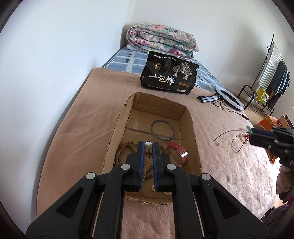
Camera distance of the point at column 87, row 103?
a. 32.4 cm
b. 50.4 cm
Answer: a.
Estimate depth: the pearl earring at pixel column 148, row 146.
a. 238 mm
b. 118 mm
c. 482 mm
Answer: b.
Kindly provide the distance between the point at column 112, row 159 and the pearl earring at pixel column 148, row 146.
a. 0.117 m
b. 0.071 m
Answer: a.
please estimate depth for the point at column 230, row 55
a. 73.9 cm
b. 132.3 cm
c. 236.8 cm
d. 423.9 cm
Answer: b.
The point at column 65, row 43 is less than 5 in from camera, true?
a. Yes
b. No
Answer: b.
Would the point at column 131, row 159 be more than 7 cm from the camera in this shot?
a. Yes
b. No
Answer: a.
